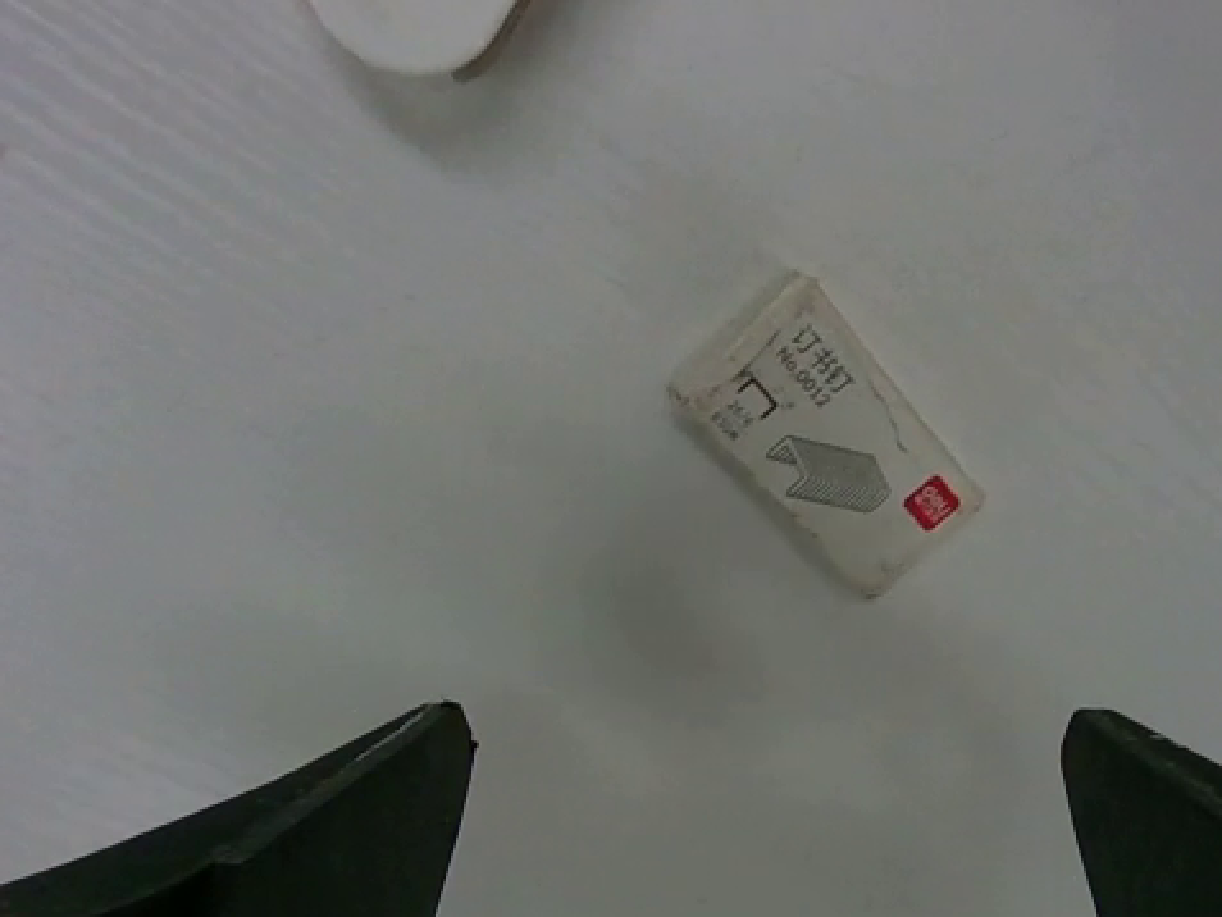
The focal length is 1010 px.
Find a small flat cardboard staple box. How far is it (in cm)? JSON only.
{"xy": [828, 436], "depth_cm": 17.2}
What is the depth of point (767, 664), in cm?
20.6
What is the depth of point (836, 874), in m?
0.233
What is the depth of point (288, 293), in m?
0.157
